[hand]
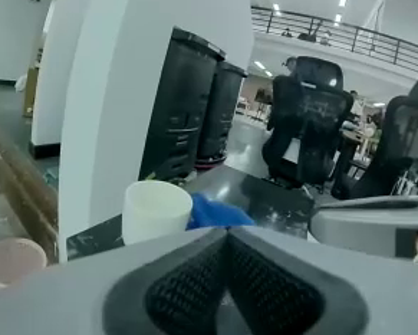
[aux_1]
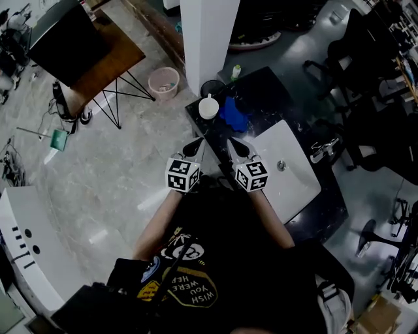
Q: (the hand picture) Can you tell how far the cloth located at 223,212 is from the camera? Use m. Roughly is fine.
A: 0.3 m
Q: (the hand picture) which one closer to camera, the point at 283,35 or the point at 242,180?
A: The point at 242,180
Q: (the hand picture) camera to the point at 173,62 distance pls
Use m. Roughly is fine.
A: 1.0 m
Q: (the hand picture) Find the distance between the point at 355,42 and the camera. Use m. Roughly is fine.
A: 5.0 m
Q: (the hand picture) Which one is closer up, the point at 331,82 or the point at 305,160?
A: The point at 331,82
